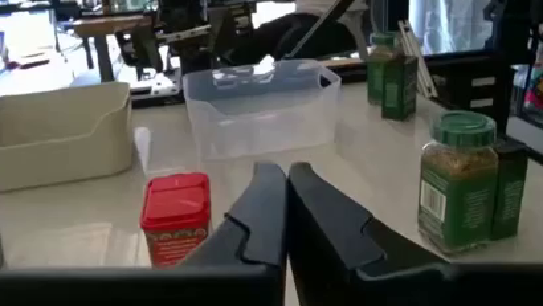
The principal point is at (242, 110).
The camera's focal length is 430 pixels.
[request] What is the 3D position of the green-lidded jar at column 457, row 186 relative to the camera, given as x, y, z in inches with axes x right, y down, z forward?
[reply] 6.3, 2.2, 12.6
